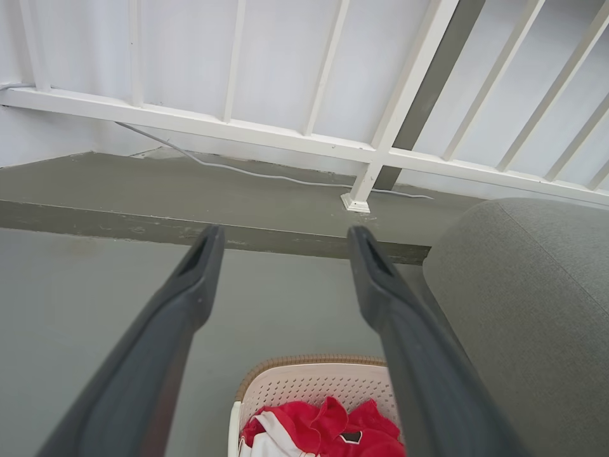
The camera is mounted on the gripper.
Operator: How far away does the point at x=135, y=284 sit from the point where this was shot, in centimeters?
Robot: It's 59.2 centimeters away.
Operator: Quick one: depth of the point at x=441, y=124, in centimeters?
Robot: 101.5 centimeters or so.
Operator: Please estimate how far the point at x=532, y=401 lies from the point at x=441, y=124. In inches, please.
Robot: I get 32.1 inches.
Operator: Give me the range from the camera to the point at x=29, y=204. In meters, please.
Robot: Roughly 0.569 meters.
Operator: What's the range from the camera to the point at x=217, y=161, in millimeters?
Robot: Approximately 903 millimeters.
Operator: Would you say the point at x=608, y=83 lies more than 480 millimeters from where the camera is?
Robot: yes
